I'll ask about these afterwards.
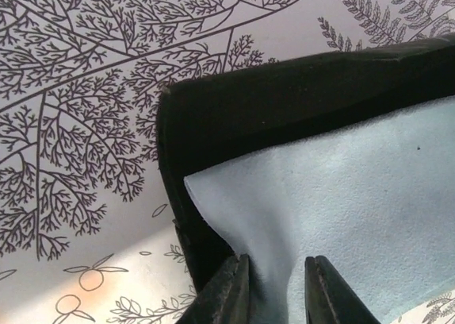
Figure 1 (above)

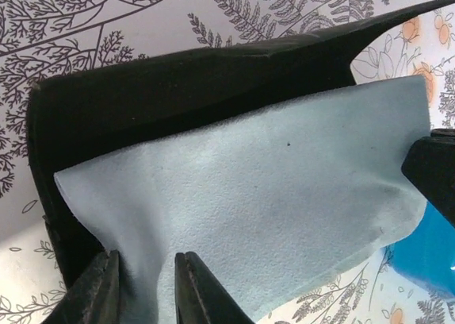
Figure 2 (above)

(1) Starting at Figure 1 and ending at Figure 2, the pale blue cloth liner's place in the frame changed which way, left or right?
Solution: left
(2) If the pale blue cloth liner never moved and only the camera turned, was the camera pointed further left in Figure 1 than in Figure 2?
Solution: yes
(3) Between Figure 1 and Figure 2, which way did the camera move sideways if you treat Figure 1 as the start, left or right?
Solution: right
